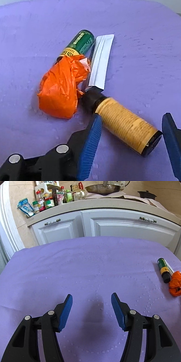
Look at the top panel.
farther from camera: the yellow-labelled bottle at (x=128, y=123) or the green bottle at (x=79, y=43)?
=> The green bottle is deeper.
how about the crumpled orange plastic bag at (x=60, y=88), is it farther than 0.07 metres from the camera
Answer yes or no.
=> Yes
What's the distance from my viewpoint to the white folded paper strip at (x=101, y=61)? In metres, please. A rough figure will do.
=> Approximately 0.17 metres.
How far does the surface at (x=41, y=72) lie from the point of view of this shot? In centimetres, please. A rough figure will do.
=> About 19 centimetres.
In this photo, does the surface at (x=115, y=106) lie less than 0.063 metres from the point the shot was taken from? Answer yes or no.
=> No
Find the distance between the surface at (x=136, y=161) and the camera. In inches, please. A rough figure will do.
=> The camera is 5 inches from the surface at (x=136, y=161).
